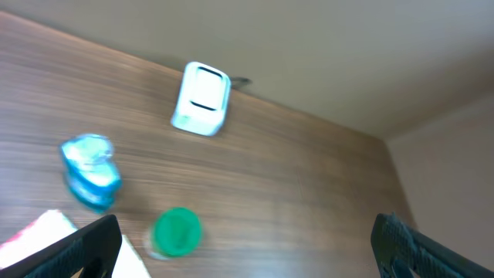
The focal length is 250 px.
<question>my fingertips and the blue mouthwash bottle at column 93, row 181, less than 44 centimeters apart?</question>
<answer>Yes.</answer>
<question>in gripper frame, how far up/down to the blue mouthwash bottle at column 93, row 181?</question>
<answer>Down by 9.0 centimeters.</answer>
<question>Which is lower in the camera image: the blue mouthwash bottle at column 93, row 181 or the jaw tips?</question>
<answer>The jaw tips.</answer>
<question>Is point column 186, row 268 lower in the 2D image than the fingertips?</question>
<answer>Yes.</answer>
